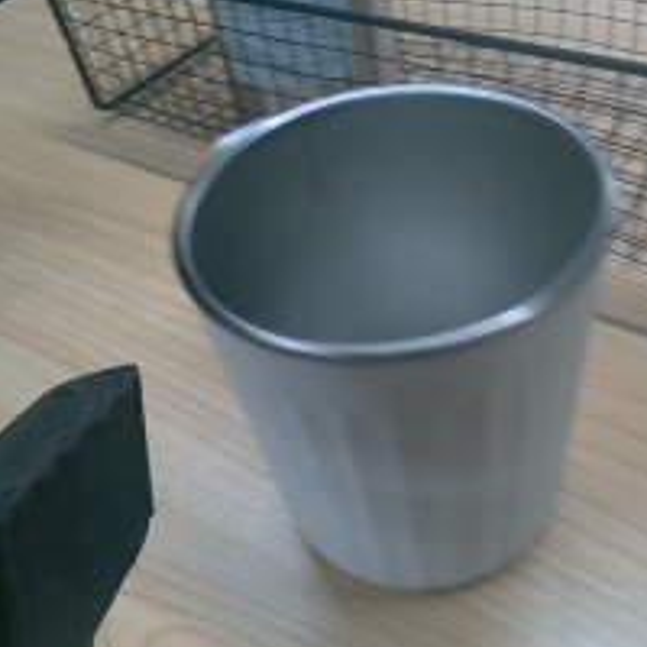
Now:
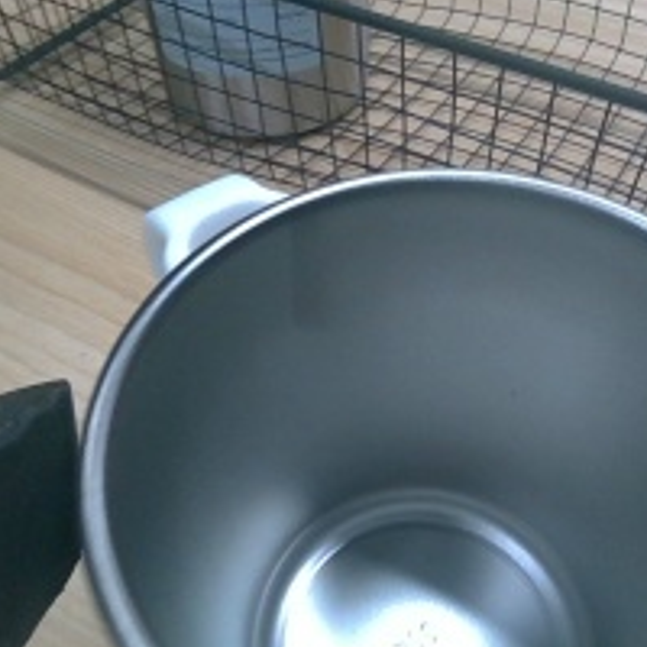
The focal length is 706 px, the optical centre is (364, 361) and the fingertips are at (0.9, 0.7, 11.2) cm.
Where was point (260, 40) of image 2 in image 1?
[300, 48]
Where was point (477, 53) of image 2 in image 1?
[472, 40]
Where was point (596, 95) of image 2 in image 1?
[571, 62]
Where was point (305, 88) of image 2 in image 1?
[335, 82]
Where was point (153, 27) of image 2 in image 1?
[223, 50]
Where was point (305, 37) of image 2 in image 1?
[331, 40]
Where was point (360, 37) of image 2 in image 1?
[381, 39]
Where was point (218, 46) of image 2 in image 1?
[270, 57]
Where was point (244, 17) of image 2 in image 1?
[287, 32]
